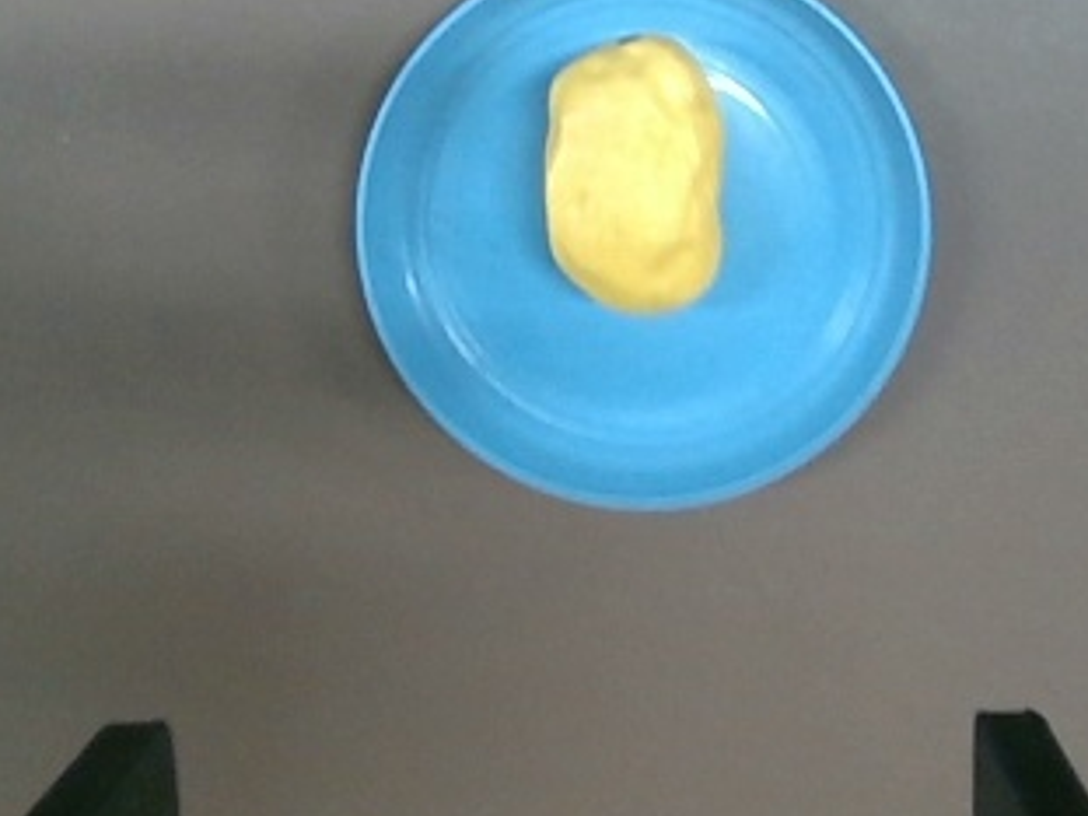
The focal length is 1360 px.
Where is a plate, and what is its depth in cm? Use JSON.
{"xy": [592, 400], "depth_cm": 49.2}
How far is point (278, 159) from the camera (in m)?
0.49
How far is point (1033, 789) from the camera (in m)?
0.13
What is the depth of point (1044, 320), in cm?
48.9
